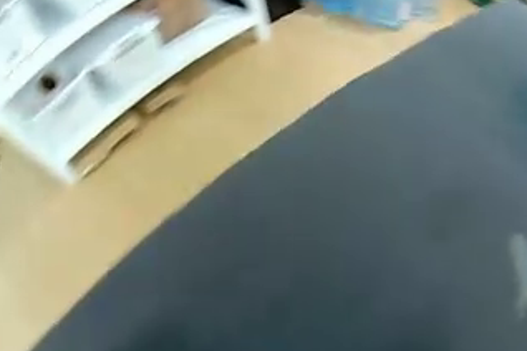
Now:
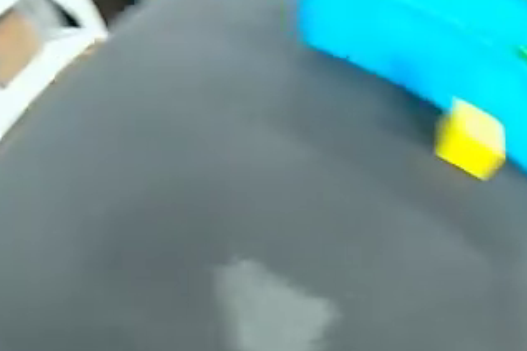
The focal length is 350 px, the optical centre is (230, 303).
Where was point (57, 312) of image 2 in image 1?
[417, 234]
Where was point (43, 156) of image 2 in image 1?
[388, 125]
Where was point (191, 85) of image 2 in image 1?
[483, 123]
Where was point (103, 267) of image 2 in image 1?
[450, 217]
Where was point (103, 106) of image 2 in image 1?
[428, 110]
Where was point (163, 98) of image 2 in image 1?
[468, 124]
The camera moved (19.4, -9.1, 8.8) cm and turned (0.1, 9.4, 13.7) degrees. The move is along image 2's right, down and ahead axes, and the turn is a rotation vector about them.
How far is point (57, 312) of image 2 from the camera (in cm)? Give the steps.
In image 1: (417, 234)
Lens distortion: too large to triangulate
Depth ≈ 18.7 cm
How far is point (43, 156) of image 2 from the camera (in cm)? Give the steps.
In image 1: (388, 125)
Lens distortion: too large to triangulate
Depth ≈ 20.9 cm
